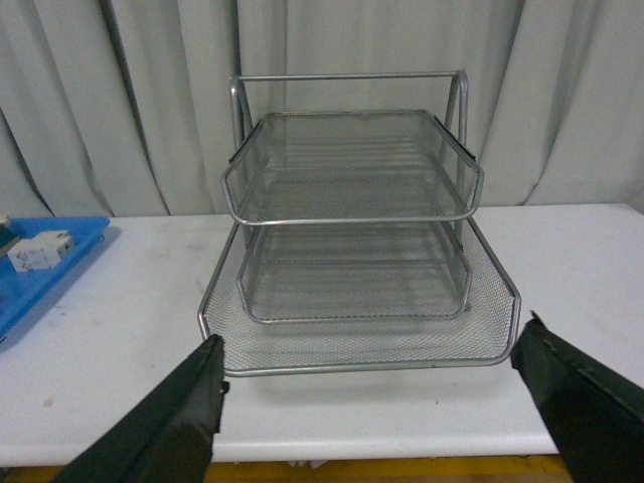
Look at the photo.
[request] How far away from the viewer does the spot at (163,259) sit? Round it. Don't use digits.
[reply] sixty-four centimetres
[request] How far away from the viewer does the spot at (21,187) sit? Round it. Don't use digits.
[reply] seventy-two centimetres
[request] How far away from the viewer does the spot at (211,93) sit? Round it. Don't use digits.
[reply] sixty-two centimetres
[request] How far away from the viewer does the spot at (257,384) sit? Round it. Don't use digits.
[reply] forty-two centimetres
